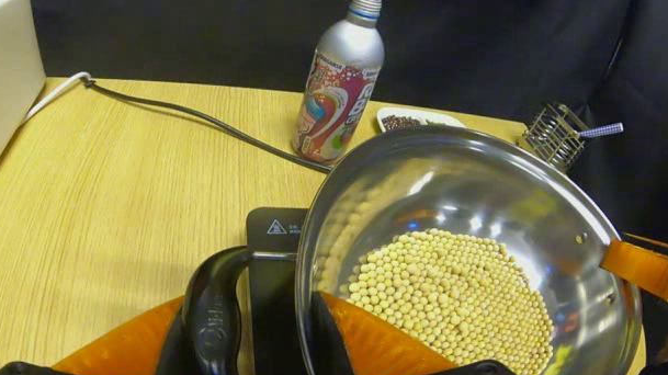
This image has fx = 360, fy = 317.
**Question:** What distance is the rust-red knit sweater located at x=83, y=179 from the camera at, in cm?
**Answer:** I don't see a rust-red knit sweater.

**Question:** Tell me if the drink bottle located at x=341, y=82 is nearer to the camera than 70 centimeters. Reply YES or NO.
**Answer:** YES

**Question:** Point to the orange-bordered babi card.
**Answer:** I can't find the orange-bordered babi card in this picture.

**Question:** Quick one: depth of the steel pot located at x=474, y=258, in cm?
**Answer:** Approx. 24.9 centimeters

